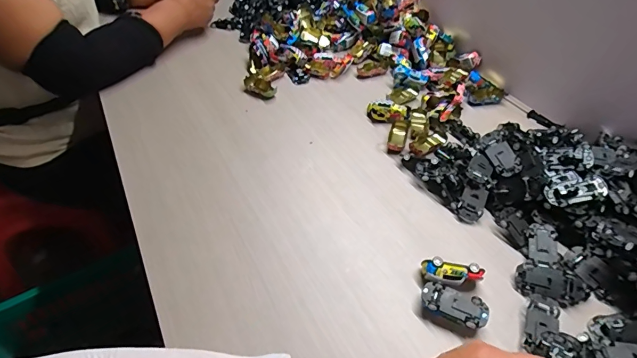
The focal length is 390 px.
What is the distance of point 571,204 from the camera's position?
456mm

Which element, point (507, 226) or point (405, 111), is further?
point (405, 111)

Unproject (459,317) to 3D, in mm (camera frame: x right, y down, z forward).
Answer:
(137, 134, 383)

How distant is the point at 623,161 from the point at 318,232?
373 millimetres

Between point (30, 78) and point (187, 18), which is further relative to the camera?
point (187, 18)

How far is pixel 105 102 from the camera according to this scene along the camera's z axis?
0.698 meters

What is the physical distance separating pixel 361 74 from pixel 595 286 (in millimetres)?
485

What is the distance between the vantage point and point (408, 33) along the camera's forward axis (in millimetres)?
728

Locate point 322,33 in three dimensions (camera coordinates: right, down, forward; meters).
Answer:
(0.008, -0.290, 0.790)

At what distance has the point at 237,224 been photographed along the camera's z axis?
0.488 meters

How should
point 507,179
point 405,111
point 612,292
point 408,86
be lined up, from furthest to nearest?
point 408,86, point 405,111, point 507,179, point 612,292

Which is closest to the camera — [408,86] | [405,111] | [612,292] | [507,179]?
[612,292]

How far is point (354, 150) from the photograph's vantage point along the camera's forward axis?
1.921ft

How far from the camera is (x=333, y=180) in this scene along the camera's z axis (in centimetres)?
54.0

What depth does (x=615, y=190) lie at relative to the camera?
1.500ft

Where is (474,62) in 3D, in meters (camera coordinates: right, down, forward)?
(0.279, -0.209, 0.705)

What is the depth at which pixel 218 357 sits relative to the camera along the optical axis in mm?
314

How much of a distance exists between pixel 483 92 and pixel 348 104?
0.776 feet

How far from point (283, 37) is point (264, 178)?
1.150ft

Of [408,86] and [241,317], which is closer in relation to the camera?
[241,317]

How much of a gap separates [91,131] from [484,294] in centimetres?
77.1

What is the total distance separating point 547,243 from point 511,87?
1.176 ft

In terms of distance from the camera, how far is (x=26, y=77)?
0.634 meters
